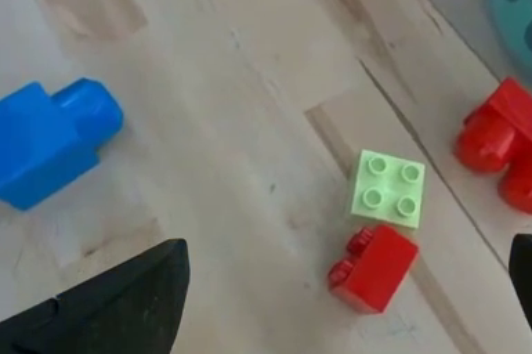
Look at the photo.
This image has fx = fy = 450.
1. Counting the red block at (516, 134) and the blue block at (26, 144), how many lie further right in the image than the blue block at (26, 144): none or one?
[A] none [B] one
B
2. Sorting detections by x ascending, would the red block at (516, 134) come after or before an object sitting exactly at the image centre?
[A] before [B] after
B
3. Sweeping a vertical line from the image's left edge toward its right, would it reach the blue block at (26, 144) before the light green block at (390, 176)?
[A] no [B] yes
B
